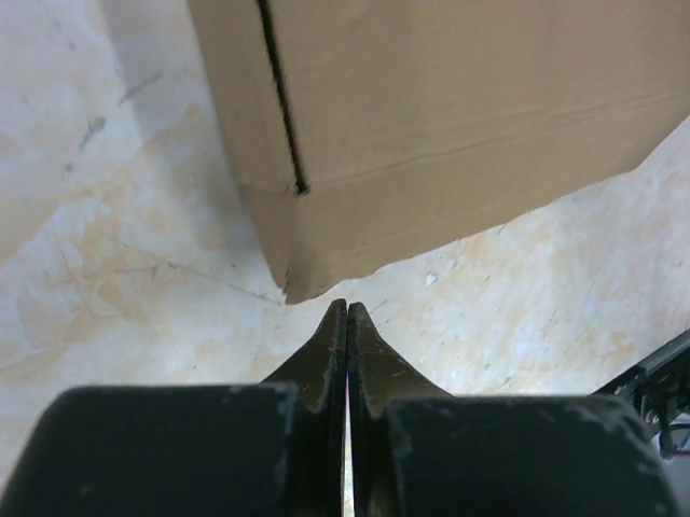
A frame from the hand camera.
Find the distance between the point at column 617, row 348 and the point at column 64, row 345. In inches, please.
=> 16.4 inches
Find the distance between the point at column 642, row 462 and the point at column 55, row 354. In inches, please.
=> 7.3 inches
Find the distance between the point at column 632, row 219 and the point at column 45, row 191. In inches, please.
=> 15.4 inches
